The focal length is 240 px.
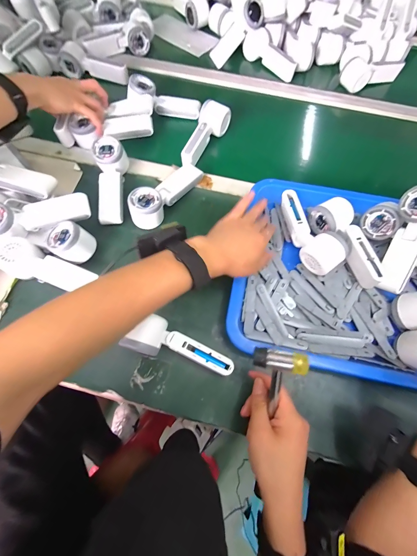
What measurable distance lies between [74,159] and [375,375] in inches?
27.04

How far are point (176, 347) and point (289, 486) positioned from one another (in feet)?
0.664

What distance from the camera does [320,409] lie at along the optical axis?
1.170 feet

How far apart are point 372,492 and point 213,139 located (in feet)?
2.180

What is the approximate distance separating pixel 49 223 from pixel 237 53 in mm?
728

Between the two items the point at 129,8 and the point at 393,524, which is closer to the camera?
the point at 393,524

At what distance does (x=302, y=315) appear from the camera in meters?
0.397

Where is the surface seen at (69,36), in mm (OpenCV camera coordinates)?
(-377, -657, 657)

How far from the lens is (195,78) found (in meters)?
0.653

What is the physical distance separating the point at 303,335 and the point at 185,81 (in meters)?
0.729

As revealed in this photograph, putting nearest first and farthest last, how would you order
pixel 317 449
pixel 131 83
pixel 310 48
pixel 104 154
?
pixel 317 449 < pixel 104 154 < pixel 131 83 < pixel 310 48

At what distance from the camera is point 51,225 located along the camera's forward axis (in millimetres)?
416

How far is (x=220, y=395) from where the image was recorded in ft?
1.175

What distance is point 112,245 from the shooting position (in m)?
0.479

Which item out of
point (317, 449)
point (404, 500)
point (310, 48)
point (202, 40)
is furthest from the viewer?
point (202, 40)

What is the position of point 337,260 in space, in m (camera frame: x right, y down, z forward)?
(0.210, -0.028, 0.393)

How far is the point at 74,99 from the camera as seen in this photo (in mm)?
479

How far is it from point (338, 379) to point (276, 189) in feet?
1.130

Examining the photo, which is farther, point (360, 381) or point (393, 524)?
point (360, 381)

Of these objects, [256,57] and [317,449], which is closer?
[317,449]

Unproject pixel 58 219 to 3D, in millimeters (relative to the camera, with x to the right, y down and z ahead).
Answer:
(-257, -100, 414)

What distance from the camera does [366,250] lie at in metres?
0.395

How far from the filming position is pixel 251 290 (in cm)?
40.0
